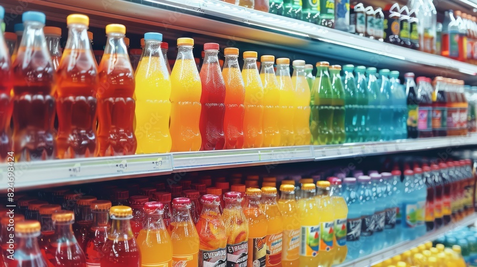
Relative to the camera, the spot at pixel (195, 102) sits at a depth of 1.20 meters.
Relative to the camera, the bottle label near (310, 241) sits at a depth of 1.41 meters.
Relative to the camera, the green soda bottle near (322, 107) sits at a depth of 1.51 meters.
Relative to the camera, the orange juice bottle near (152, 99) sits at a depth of 1.14 meters.
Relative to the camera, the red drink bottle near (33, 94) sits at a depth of 0.99 meters.
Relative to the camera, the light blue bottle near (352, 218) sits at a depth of 1.60 meters.
